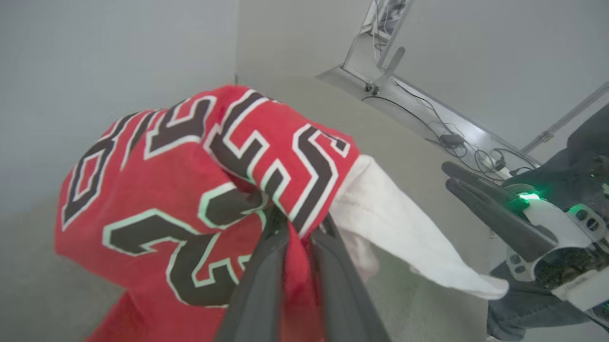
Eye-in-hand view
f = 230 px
the point at <251, 16> z-depth: 57 centimeters
measured depth of the point at <377, 144>: 51 centimeters
estimated depth of the point at <141, 36>: 36 centimeters
the point at <434, 327> z distance from camera: 28 centimeters
lens-to-point at <475, 308> distance: 31 centimeters
